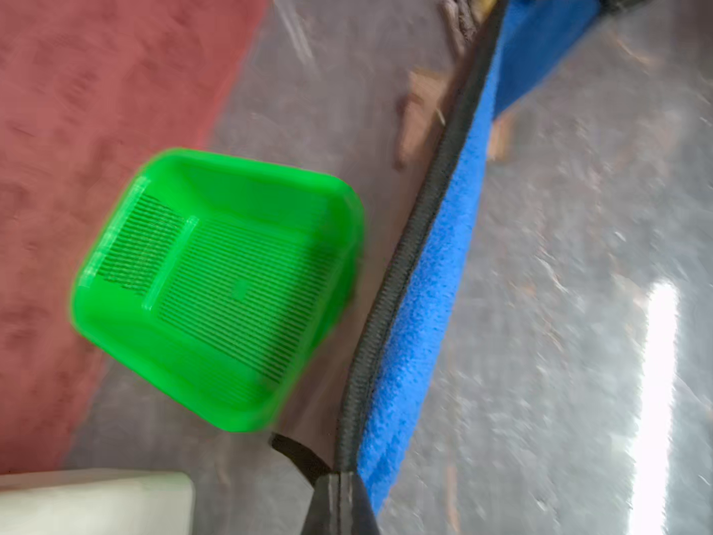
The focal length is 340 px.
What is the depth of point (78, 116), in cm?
47.0
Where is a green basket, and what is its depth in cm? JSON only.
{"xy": [214, 286], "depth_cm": 50.0}
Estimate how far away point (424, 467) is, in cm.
33.1
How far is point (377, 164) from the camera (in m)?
0.47
